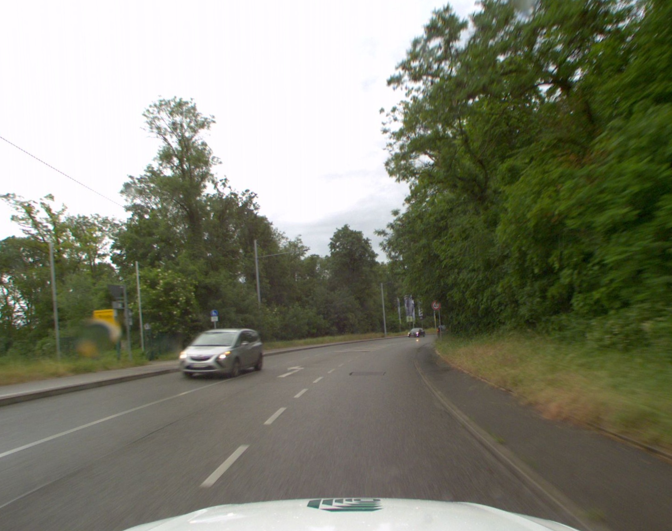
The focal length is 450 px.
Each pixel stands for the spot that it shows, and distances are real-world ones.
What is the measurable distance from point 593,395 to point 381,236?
18934 millimetres

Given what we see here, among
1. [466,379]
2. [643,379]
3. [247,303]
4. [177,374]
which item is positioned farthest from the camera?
[247,303]

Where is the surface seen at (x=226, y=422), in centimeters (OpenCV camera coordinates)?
(-188, 264, 733)

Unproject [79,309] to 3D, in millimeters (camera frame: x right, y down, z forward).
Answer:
(-19434, 3299, 33758)

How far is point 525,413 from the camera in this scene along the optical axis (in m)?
6.72

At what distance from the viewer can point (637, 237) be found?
699 centimetres

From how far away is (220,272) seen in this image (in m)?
39.8

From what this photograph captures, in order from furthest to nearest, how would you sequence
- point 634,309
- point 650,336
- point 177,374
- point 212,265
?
point 212,265 > point 177,374 > point 634,309 > point 650,336

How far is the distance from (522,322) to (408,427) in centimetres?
945

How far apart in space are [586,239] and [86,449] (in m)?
10.8

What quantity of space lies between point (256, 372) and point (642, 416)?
45.0 feet

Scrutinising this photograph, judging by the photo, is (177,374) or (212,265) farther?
(212,265)

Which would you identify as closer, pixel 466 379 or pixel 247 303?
pixel 466 379

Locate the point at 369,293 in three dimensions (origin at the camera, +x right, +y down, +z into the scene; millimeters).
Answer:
(5801, 5062, 78051)

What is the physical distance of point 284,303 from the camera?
61048mm

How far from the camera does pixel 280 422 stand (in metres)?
7.16

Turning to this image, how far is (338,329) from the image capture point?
216 feet

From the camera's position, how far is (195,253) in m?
38.9

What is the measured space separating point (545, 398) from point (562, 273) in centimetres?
408

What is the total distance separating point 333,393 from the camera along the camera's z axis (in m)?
10.5

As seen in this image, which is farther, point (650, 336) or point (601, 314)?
point (601, 314)

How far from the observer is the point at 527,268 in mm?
12048

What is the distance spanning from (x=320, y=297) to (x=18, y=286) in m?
44.1
